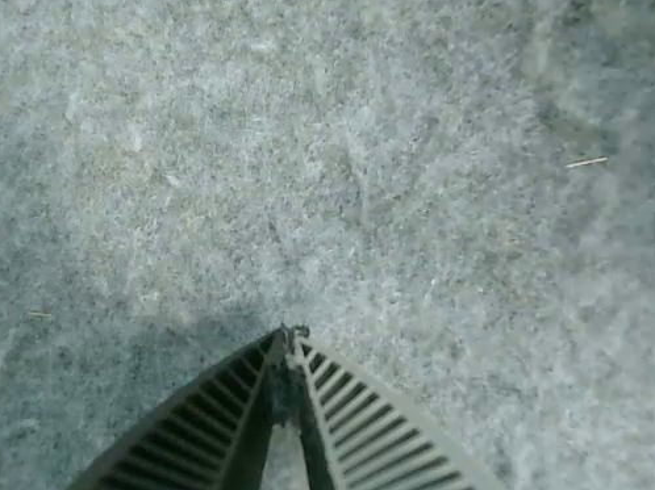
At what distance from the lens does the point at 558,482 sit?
129mm

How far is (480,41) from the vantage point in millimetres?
146

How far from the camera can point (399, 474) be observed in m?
0.085

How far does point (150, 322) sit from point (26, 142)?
6.0 cm

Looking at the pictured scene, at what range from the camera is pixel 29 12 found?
0.161 metres

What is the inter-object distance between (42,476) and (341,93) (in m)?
0.119

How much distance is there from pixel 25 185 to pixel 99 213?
2.2 cm

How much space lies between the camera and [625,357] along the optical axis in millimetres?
132

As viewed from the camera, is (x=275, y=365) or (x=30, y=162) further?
(x=30, y=162)

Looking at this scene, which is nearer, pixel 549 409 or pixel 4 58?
pixel 549 409

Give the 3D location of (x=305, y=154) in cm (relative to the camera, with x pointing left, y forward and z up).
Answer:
(0.5, 14.6, 2.2)

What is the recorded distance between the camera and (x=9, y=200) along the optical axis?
6.05 inches

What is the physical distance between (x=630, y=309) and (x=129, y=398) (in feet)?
0.384

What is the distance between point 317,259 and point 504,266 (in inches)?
1.69

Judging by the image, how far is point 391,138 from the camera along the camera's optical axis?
14.5cm

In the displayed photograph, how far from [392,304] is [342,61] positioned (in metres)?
0.061

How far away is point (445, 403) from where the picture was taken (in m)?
0.134

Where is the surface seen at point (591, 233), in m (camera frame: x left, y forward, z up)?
(-0.059, 0.136, 0.003)

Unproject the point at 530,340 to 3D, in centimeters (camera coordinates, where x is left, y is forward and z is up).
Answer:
(-4.5, 13.4, -2.1)

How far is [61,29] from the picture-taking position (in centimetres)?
15.9
